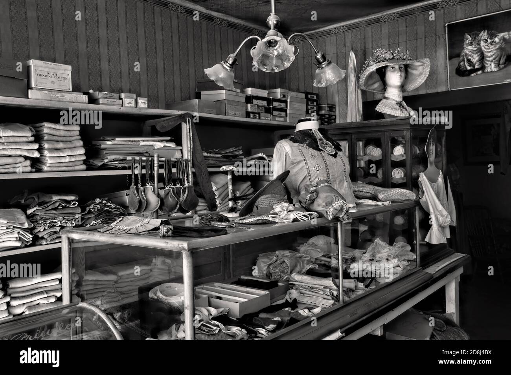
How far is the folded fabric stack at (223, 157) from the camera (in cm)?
424.6
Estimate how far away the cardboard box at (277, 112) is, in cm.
478.5
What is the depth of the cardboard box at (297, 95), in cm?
496.9
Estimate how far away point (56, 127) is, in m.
3.084
